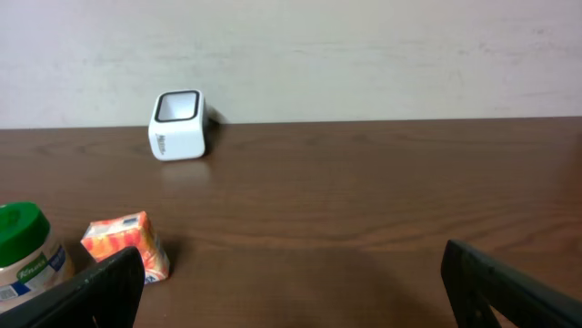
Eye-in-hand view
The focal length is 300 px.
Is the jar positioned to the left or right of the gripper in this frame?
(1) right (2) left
(2)
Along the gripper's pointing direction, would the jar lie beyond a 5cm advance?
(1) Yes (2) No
(1)
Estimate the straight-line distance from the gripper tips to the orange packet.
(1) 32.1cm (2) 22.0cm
(2)
